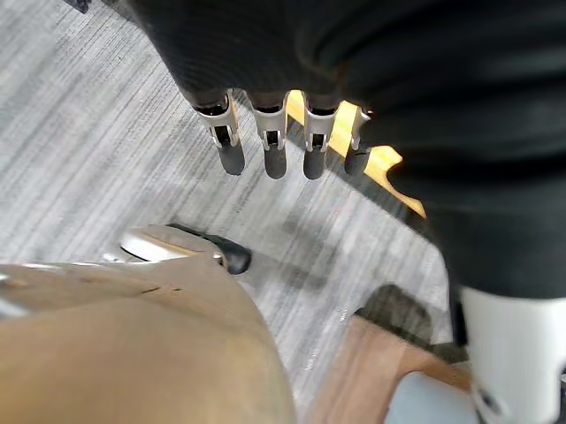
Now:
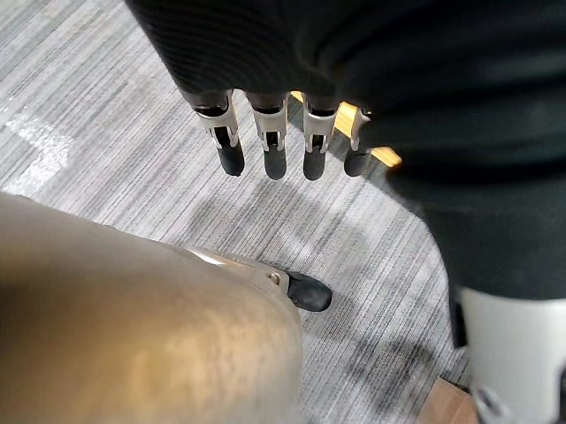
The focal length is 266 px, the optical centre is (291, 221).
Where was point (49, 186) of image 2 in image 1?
out of view
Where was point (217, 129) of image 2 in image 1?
on the gripper
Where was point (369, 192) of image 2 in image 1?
hidden
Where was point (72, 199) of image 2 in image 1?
out of view
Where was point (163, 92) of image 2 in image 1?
[22, 22]
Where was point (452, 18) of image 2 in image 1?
on the gripper
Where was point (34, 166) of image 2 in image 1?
out of view
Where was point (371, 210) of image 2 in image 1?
hidden
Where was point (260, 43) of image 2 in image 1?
on the gripper
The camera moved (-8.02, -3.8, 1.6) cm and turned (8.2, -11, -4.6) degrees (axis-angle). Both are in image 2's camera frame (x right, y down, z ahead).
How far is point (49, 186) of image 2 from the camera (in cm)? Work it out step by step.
Same point in image 1: out of view, so can't triangulate
Depth by eye: about 53.2 cm
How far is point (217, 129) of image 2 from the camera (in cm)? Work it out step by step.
Same point in image 1: it moves with the camera, so can't triangulate
Depth by eye: about 13.5 cm
